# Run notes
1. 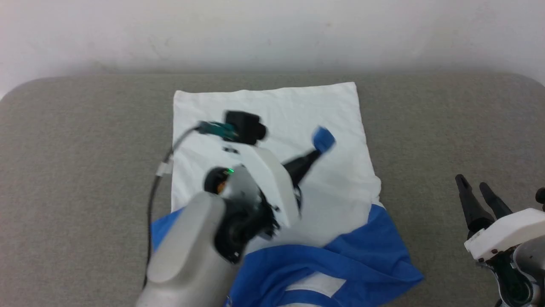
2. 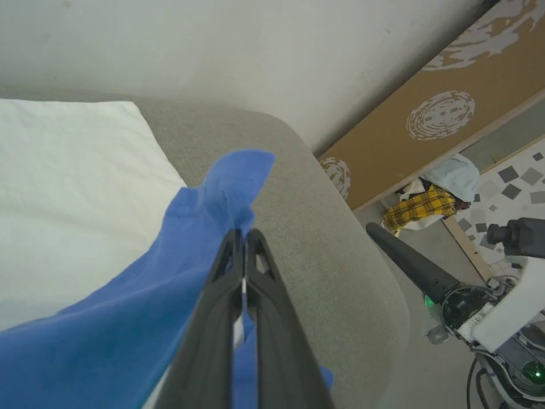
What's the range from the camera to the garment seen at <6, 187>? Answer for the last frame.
7.5 inches.
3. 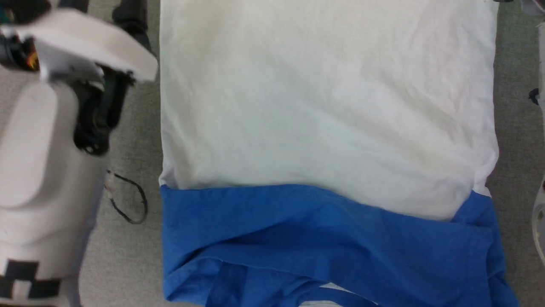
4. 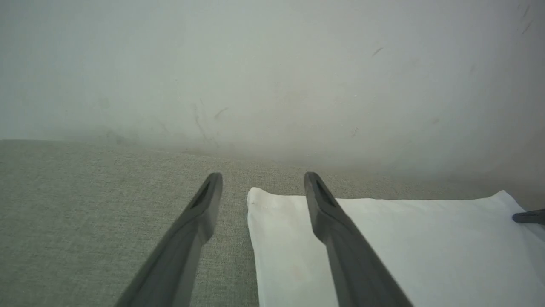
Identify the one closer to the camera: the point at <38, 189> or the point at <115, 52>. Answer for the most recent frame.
The point at <38, 189>.
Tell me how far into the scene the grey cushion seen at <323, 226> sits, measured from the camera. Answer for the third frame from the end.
16.1 inches.
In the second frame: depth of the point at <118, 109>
11.9 inches.
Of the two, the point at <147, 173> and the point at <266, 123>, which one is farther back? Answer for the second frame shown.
The point at <266, 123>.
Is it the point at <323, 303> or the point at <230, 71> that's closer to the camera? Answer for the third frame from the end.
The point at <323, 303>.
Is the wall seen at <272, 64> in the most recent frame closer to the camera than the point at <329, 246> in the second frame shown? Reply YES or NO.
YES.
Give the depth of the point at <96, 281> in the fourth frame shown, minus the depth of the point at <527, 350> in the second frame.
-3.5 inches.
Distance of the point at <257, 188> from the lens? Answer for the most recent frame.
9.0 inches.
